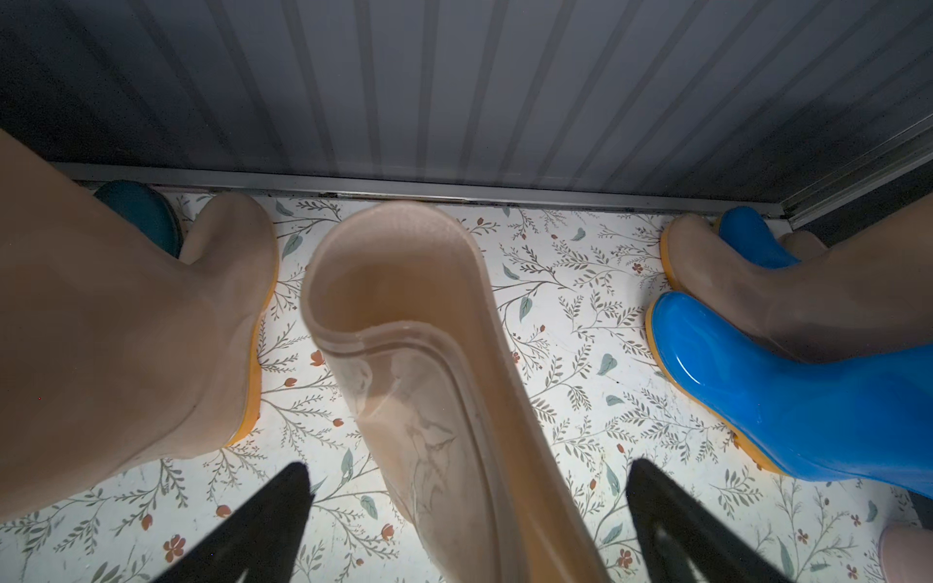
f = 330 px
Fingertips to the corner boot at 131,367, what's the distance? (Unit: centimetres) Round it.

Approx. 21cm.

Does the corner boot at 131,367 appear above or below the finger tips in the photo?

Above.

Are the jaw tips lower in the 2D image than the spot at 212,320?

Yes.

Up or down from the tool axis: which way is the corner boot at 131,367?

Down.

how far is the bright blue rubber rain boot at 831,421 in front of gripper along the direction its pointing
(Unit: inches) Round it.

Approx. 6in.

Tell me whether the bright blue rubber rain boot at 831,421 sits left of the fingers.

No.

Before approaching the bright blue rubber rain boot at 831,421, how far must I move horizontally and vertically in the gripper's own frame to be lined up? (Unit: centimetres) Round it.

32cm right, 14cm down.

